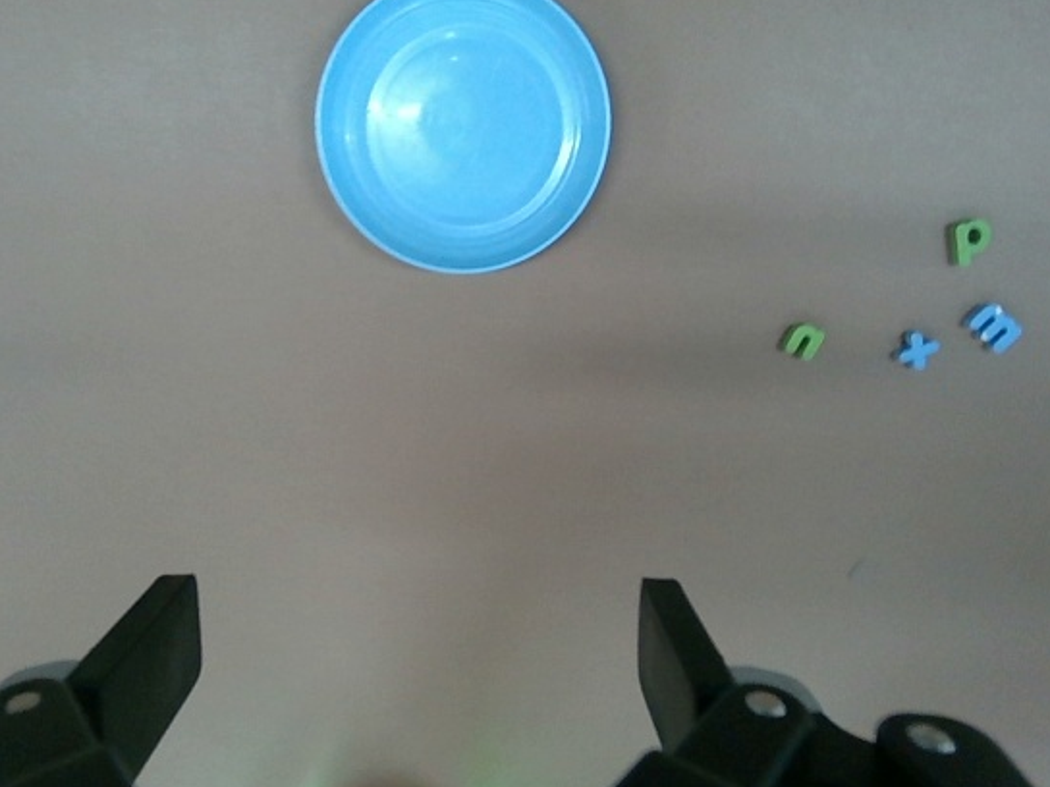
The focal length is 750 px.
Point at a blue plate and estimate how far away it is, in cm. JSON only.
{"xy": [462, 122], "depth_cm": 52.2}
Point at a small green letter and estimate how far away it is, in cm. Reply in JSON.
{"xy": [967, 234], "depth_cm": 54.1}
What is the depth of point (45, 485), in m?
0.599
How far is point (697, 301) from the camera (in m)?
0.559
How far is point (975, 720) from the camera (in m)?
0.650
